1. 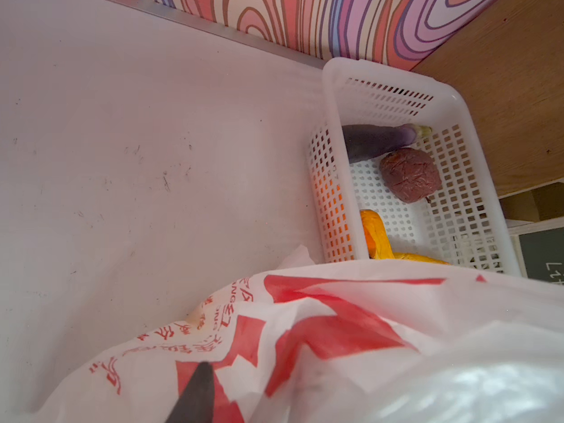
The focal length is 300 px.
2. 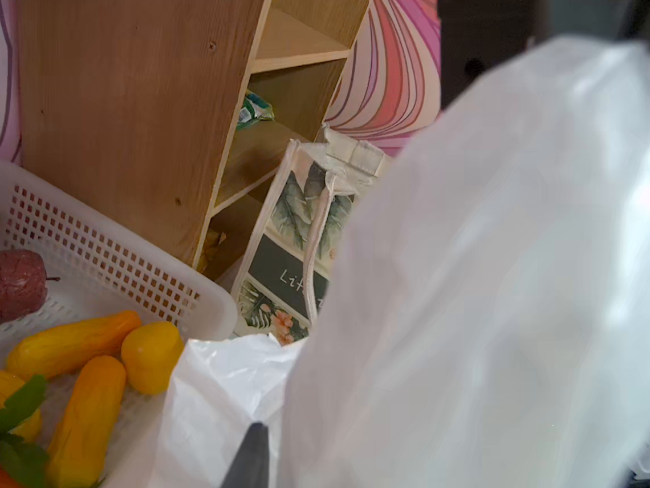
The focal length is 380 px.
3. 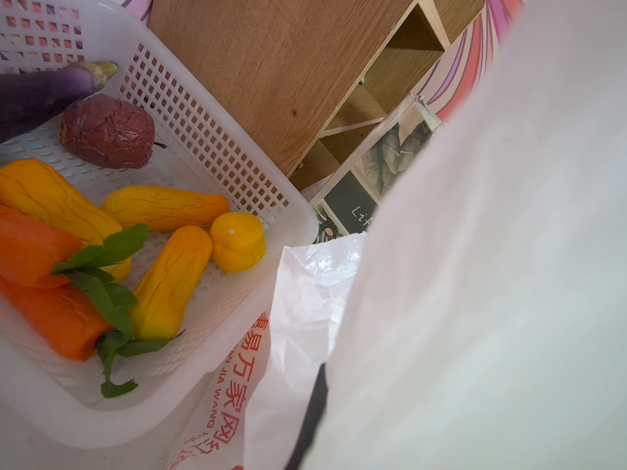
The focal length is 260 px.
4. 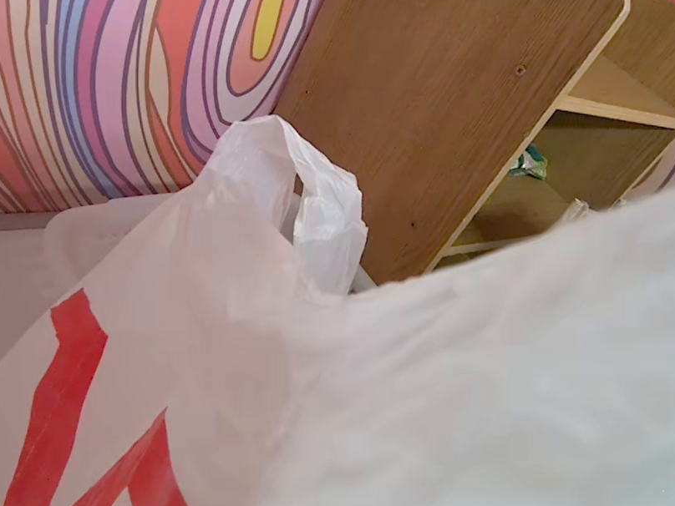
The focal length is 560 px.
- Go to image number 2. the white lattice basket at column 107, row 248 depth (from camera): 0.422 metres.
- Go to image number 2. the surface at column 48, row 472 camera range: 0.287 metres.
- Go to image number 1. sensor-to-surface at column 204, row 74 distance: 0.386 metres.
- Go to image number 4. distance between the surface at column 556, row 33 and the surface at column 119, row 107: 0.392 metres.
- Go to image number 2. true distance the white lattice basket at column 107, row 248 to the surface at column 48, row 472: 0.211 metres.
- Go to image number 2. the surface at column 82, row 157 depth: 0.419 metres.
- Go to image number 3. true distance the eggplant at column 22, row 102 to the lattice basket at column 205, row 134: 0.154 metres.
